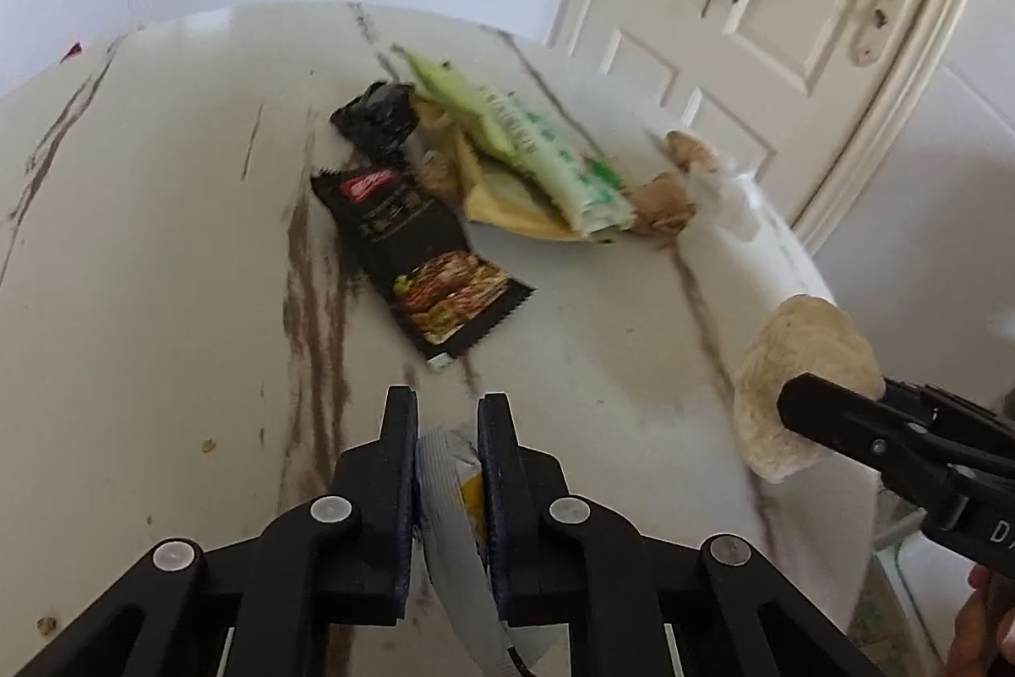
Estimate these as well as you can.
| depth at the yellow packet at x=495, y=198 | 249 mm. |
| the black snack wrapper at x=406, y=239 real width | 49 mm. |
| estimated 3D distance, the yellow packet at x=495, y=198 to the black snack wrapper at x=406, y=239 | 47 mm. |
